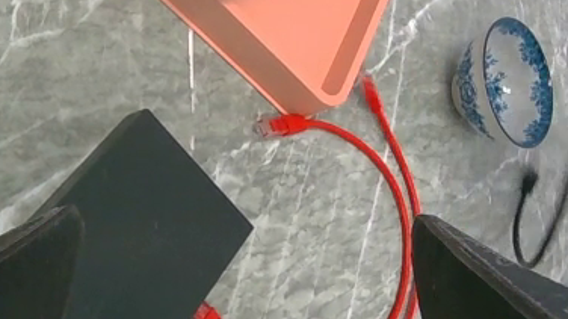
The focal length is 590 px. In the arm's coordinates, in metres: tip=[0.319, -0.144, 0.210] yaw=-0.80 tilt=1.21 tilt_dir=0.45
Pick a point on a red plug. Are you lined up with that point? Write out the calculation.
Red plug: pixel (206, 316)
Going straight down, the gripper lands at: (8, 249)
Gap right in the picture ~ 0.112 m
Gap up in the picture ~ -0.034 m
Picture right, in the arm's axes = (cos(yaw), sin(yaw)) = (cos(-0.80), sin(-0.80)) = (0.697, -0.717)
Picture up, in the arm's axes = (-sin(yaw), cos(yaw)) = (0.717, 0.697)
Move = gap right * picture right + gap up * picture up = 0.112 * (0.697, -0.717) + (-0.034) * (0.717, 0.697) = (0.054, -0.104) m
Target = tip + move = (0.319, -0.144) + (0.054, -0.104) = (0.373, -0.248) m
Length of the move = sqrt(0.054**2 + (-0.104)**2) = 0.117 m
Lined up (within 0.02 m)? 0.117 >= 0.02, so no
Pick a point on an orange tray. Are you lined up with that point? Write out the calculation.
Orange tray: pixel (296, 27)
Going straight down, the gripper lands at: (8, 249)
Gap right in the picture ~ 0.174 m
Gap up in the picture ~ 0.162 m
Picture right, in the arm's axes = (cos(yaw), sin(yaw)) = (cos(-0.80), sin(-0.80)) = (0.697, -0.717)
Picture up, in the arm's axes = (-sin(yaw), cos(yaw)) = (0.717, 0.697)
Move = gap right * picture right + gap up * picture up = 0.174 * (0.697, -0.717) + 0.162 * (0.717, 0.697) = (0.237, -0.012) m
Target = tip + move = (0.319, -0.144) + (0.237, -0.012) = (0.556, -0.156) m
Length of the move = sqrt(0.237**2 + (-0.012)**2) = 0.237 m
Lined up (within 0.02 m)? 0.237 >= 0.02, so no
